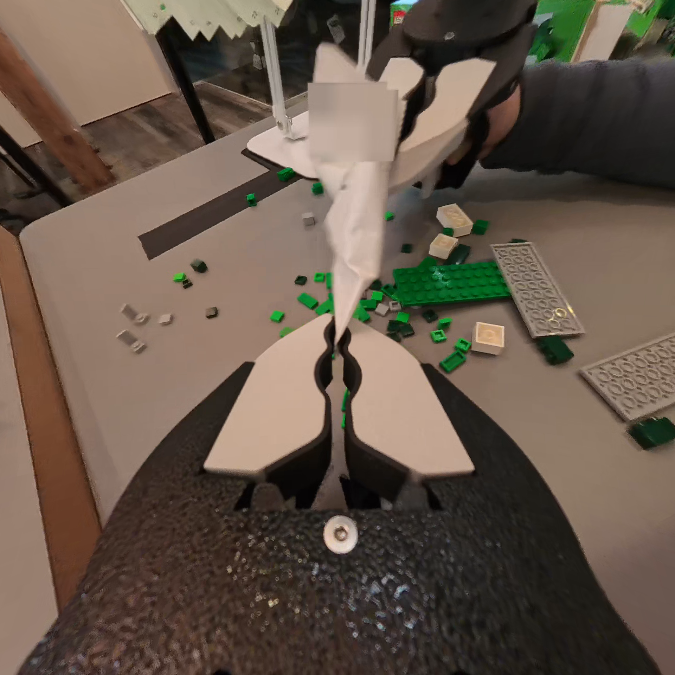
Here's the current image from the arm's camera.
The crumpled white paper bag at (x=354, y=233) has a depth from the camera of 0.108 m.
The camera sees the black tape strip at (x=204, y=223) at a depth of 0.297 m.
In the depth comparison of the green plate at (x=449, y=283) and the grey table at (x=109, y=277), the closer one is the green plate.
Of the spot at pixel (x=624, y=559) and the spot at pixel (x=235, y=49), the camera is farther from the spot at pixel (x=235, y=49).
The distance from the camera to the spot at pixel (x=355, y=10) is 2.558 m.
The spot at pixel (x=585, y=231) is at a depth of 0.229 m.
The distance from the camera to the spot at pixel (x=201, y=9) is 0.205 m.
